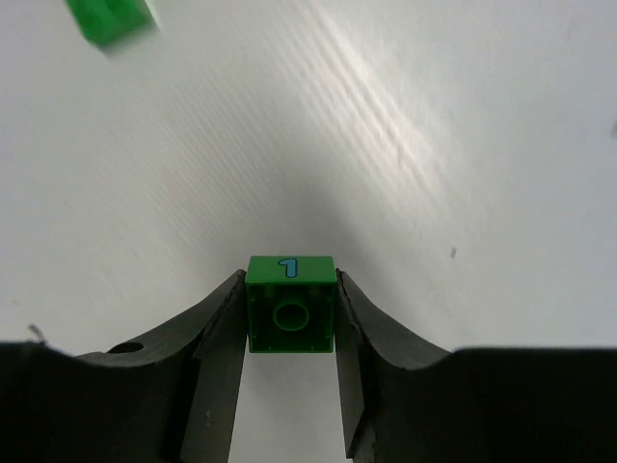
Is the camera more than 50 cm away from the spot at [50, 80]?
No
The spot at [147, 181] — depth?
21.8 cm
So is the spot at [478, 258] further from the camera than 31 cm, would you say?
No
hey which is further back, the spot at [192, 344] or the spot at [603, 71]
The spot at [603, 71]
